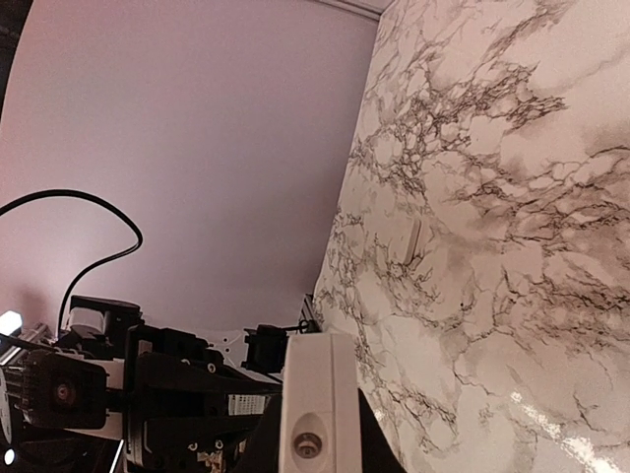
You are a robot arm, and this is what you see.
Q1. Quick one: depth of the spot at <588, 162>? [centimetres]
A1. 16.5 centimetres

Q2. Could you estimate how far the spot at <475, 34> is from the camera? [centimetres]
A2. 30.3 centimetres

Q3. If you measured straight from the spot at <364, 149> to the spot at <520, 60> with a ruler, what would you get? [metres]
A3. 0.401 metres

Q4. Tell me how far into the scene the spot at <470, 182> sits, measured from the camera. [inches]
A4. 11.6 inches

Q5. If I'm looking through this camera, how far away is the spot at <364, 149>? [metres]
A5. 0.627 metres

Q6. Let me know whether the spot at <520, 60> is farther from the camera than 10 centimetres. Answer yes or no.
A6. yes

